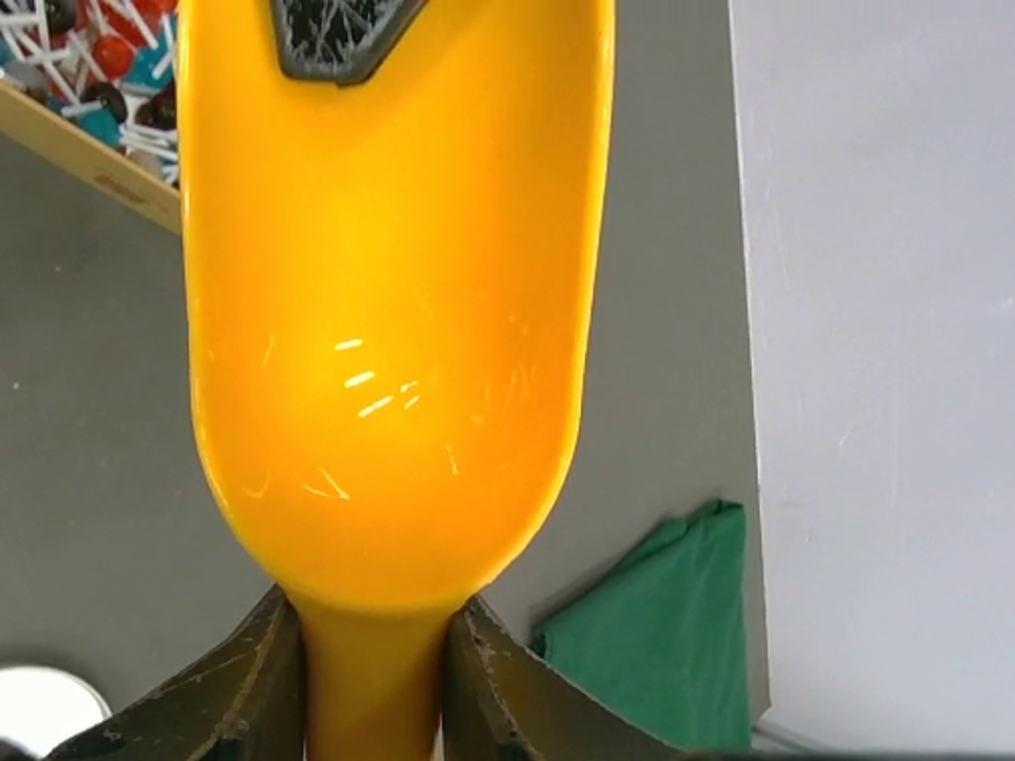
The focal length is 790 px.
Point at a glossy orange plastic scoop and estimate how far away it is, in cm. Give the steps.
Pixel: (390, 231)
Edges: (212, 481), (559, 481)
Size in the image = 559 − 212 = 347 px
Real size ≈ 5.3 cm
Distance = focal length × real size ÷ size in the image = 790 × 5.3 ÷ 347 = 12.1 cm
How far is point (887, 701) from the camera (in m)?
0.64
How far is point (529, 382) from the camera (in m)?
0.12
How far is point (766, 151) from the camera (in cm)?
52.7
